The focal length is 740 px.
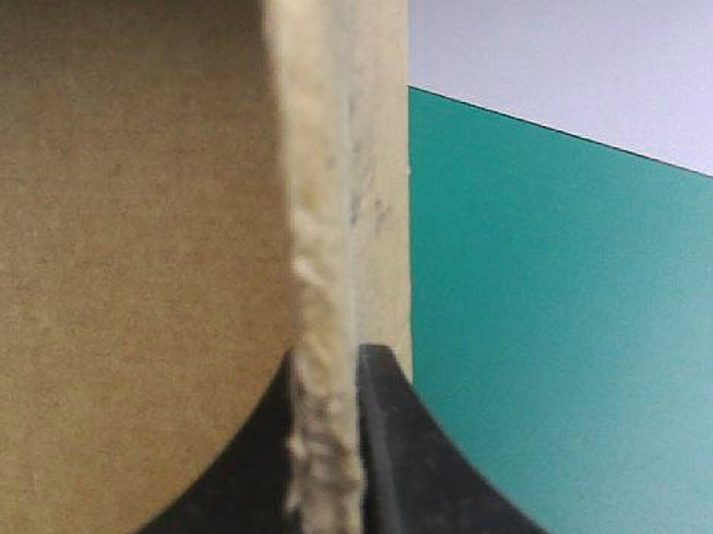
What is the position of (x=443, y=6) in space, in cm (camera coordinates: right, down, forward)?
(22.3, -66.4, 185.6)

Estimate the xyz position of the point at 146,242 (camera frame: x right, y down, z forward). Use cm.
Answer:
(-5.9, -0.7, 20.6)

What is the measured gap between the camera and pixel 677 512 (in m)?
0.440

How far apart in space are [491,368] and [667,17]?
1.375 meters

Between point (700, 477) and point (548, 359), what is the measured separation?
109 millimetres

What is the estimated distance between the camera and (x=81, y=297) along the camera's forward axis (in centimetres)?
21.7

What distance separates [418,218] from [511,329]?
0.127m

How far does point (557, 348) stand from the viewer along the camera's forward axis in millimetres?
511

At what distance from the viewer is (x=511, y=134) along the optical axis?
626 mm

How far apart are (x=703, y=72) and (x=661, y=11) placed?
8.57 inches

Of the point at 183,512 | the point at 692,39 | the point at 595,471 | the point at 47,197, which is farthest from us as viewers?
the point at 692,39

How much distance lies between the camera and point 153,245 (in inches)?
8.12

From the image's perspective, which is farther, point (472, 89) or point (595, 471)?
point (472, 89)

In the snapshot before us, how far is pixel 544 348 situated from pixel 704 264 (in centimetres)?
12.3

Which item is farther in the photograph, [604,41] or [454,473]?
[604,41]

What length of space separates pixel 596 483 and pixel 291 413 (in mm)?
408

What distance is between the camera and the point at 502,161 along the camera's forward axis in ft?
2.012

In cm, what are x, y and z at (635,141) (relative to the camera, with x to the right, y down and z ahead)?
(54.0, -24.4, 144.8)

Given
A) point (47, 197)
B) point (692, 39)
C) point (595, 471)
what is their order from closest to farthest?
point (47, 197)
point (595, 471)
point (692, 39)

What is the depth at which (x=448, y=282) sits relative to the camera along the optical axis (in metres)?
0.564

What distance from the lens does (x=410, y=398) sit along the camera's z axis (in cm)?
10.1

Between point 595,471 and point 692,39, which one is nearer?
point 595,471

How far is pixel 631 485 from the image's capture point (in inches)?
17.87
